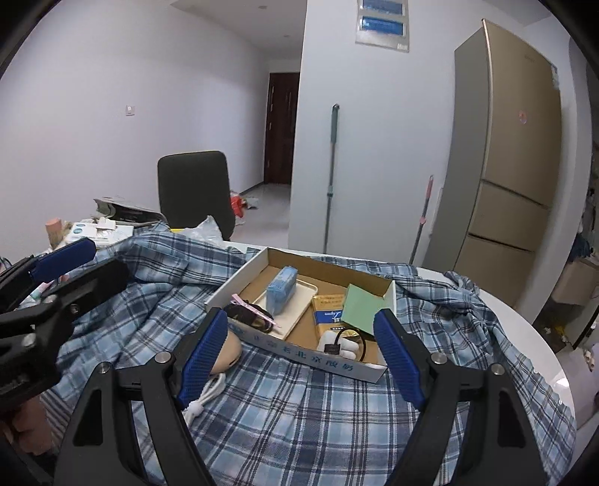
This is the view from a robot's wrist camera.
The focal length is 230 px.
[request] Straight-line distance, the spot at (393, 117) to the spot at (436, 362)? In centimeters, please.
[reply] About 137.5 cm.
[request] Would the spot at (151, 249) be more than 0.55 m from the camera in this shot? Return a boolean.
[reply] False
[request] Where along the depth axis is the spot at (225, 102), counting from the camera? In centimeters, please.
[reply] About 236.4 cm.
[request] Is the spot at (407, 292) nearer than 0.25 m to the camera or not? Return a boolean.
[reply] False
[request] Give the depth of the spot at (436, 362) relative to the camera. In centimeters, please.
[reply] About 6.6 cm.
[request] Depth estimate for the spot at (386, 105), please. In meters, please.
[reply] About 1.055 m.
